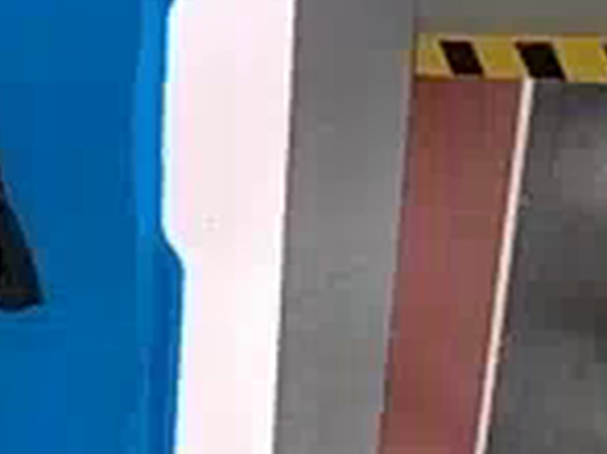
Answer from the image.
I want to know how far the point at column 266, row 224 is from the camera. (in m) Roughly 0.473 metres from the viewpoint.
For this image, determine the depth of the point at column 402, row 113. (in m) Around 2.374 metres.
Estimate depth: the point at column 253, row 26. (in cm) Around 43.9 centimetres.
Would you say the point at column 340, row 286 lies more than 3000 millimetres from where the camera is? nope
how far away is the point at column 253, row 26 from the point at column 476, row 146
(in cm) Somewhere around 255.8 centimetres.
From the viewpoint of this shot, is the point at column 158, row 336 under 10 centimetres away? nope
